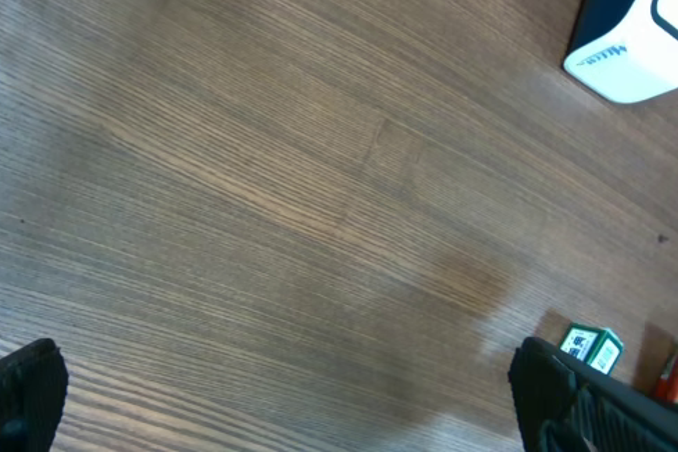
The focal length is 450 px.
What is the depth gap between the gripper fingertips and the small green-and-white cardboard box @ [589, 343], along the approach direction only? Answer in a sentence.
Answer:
The forward distance from the fingertips along the tool axis to the small green-and-white cardboard box is 198 millimeters.
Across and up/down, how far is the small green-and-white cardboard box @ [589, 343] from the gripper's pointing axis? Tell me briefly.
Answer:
Move 238 millimeters to the right and 182 millimeters down.
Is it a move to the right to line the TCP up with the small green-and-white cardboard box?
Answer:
yes
